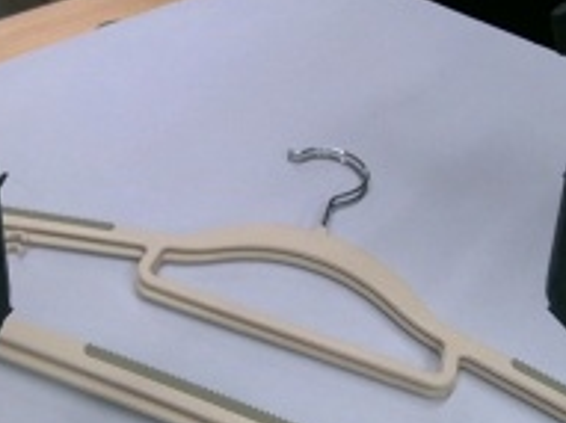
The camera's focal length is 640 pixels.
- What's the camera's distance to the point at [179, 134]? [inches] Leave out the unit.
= 16.2
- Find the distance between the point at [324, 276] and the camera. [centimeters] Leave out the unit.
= 34.1
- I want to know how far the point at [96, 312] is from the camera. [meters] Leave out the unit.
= 0.300
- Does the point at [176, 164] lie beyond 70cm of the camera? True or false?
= False
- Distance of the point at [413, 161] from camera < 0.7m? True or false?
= True
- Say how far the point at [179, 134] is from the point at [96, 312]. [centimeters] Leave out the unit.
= 15.0
